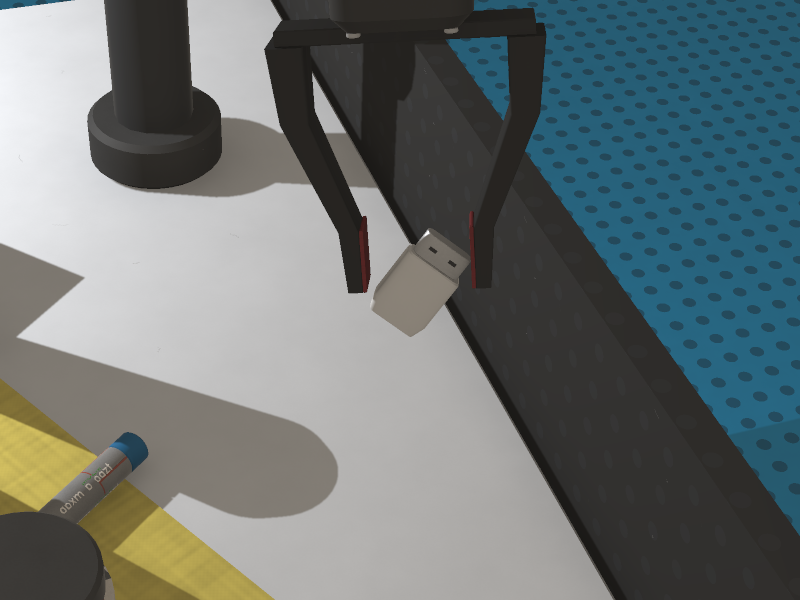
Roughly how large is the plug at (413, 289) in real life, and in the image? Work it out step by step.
Actual size ≈ 4.0 cm
Edges: (389, 322), (451, 242)
Apparent size = √((451 - 389)² + (322 - 242)²) = 101 px
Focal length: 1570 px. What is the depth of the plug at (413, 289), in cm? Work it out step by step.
Distance = focal length · actual size / apparent size = 1570 · 4.0 / 101 = 62.2 cm
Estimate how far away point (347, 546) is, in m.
0.818
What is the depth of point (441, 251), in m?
0.589
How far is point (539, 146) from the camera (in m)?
2.595
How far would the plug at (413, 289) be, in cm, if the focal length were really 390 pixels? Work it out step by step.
Distance = focal length · actual size / apparent size = 390 · 4.0 / 101 = 15.4 cm
